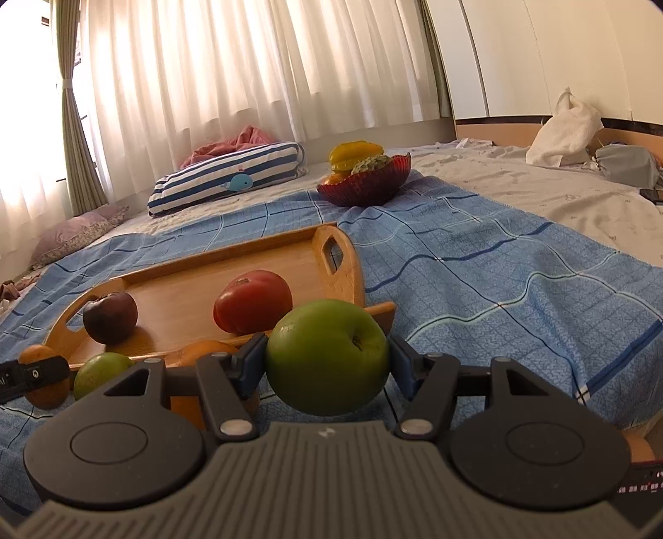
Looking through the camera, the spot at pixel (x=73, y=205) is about 1.33 m away.
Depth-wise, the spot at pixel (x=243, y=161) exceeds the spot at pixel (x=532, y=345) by 1.00 m.
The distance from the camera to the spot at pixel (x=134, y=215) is 1.64 m.
